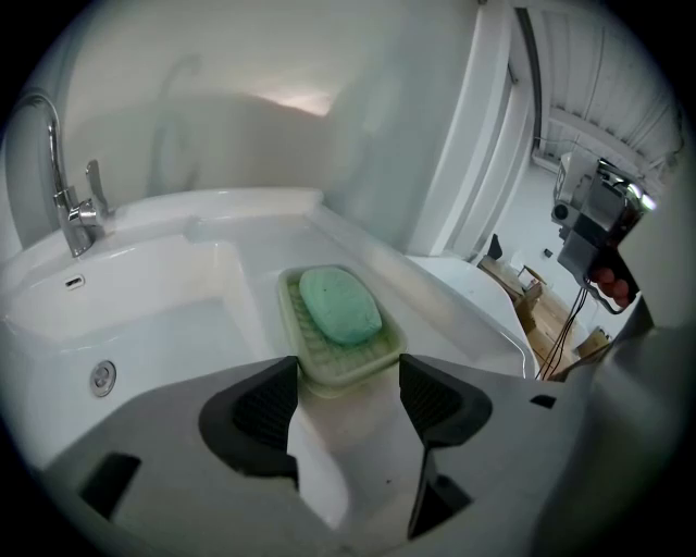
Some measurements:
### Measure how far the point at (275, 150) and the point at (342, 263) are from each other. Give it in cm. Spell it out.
thirty-nine centimetres

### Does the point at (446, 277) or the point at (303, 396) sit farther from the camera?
the point at (446, 277)

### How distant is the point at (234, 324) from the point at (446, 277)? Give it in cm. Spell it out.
one hundred twenty-two centimetres

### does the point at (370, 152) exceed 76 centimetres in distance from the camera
no

